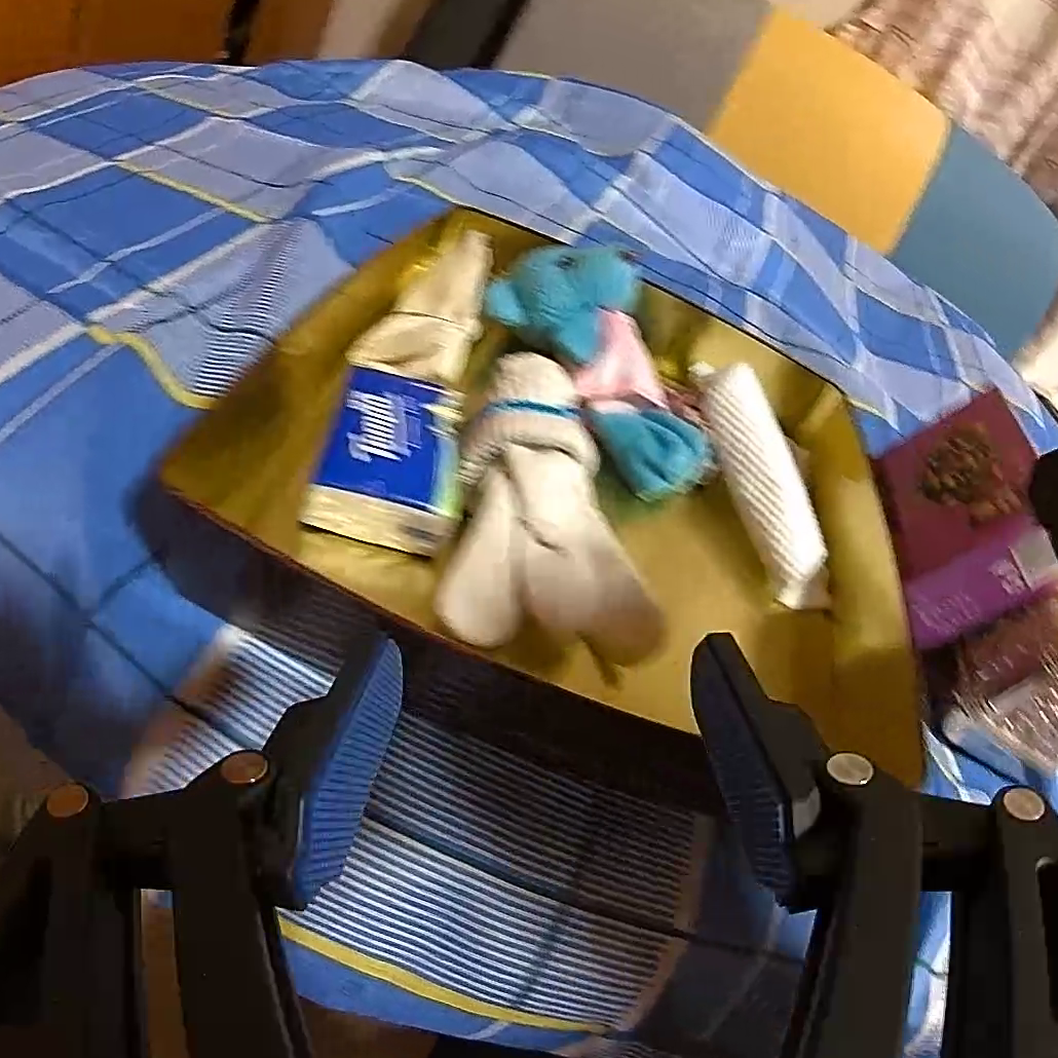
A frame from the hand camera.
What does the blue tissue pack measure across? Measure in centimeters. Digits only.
5.0

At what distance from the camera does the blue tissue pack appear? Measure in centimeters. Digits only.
22.1

